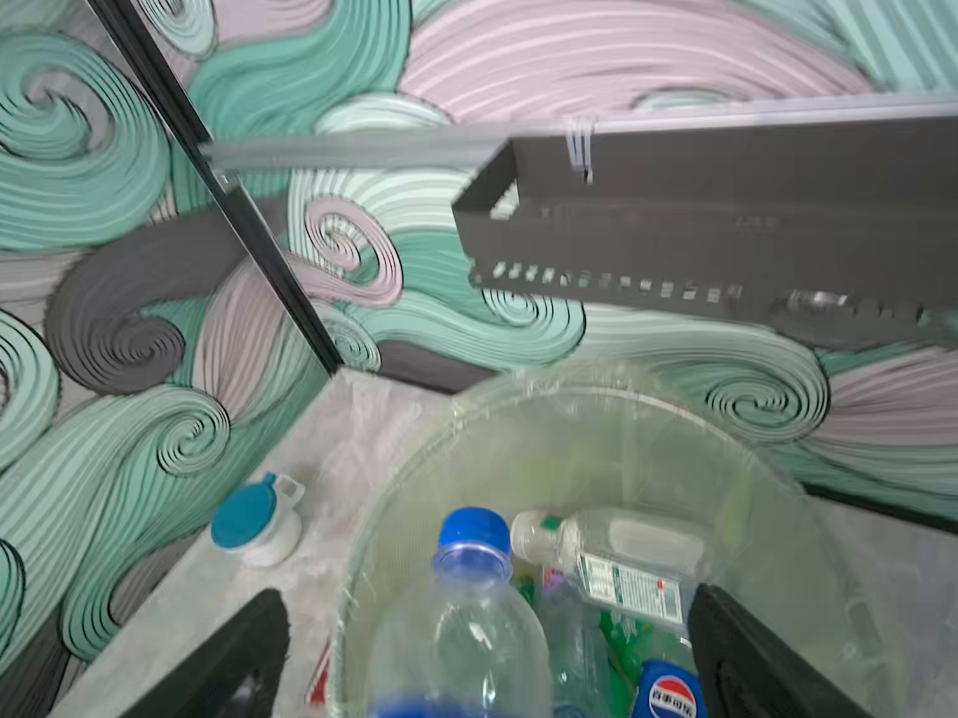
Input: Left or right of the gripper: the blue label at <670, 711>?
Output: Right, judging by the image.
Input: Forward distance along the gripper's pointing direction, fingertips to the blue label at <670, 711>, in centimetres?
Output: Roughly 7.5 centimetres.
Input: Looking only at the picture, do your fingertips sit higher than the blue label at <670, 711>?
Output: Yes.
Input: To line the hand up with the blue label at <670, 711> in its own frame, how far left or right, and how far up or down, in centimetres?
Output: Move 10.8 centimetres right and 19.1 centimetres down.
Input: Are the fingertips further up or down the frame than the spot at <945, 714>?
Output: The fingertips are further up in the frame.
